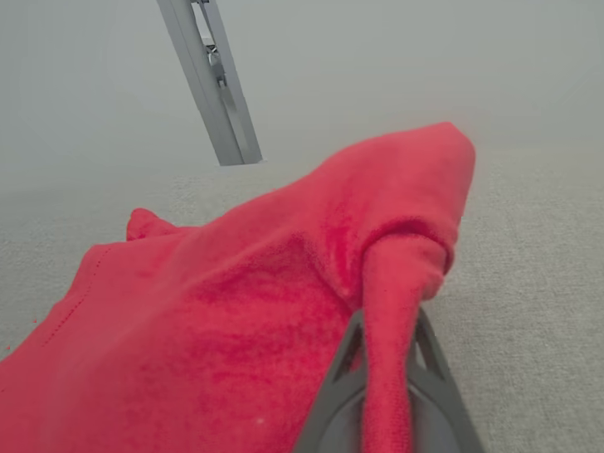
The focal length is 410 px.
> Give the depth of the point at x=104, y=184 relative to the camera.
44 centimeters
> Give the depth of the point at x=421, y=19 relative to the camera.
55 centimeters
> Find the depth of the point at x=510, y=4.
51 centimeters
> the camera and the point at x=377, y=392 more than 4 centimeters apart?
yes
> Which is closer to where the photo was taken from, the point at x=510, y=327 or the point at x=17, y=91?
the point at x=510, y=327
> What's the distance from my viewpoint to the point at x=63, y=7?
64 centimeters
